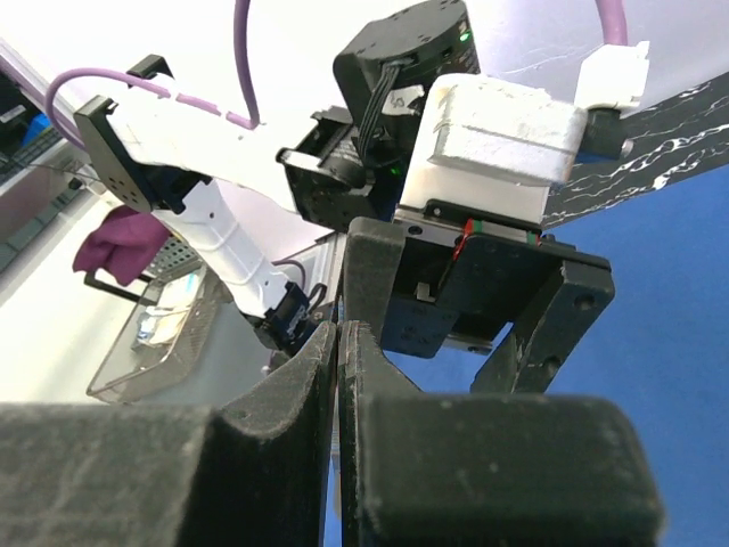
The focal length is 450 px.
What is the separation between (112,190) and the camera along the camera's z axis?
17.44 inches

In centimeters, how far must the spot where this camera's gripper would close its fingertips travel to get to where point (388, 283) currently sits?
4.1

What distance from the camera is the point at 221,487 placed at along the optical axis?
4.0 centimetres

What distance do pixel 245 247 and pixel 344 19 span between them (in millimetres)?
380

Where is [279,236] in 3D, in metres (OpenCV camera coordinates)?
(-0.183, -0.088, 0.959)

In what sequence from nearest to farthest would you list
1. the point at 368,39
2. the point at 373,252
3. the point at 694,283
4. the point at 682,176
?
the point at 373,252 < the point at 368,39 < the point at 694,283 < the point at 682,176

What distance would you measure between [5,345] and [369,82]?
48.68 inches

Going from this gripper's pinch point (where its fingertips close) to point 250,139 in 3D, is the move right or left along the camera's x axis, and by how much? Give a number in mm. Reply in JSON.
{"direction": "left", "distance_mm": 75}

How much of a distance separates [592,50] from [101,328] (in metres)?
1.320

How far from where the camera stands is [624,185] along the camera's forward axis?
1.948 feet

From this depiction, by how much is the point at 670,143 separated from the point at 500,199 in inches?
22.69

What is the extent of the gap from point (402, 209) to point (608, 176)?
55.0cm

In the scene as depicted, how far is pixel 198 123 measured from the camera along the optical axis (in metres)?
0.339

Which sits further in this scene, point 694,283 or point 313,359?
point 694,283

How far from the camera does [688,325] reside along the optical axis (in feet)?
1.389

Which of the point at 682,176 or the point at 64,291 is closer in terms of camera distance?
the point at 682,176

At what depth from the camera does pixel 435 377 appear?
1.765 ft

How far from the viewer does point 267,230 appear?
0.952 m

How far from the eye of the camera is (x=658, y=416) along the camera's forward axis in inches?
15.11

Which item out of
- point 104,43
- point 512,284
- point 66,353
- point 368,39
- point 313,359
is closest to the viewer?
point 313,359

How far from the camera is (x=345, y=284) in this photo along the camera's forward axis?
0.611ft

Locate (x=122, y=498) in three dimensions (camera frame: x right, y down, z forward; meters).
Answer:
(-0.016, 0.014, 0.029)

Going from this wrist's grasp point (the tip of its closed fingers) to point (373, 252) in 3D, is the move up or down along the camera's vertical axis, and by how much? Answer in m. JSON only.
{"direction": "up", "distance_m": 0.027}

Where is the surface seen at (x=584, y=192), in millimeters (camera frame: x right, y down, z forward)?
(309, -120, 626)

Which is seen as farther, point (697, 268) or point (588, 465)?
point (697, 268)

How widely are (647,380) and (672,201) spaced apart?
246mm

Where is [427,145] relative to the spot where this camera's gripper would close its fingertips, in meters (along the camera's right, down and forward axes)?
(0.032, -0.067, 0.020)
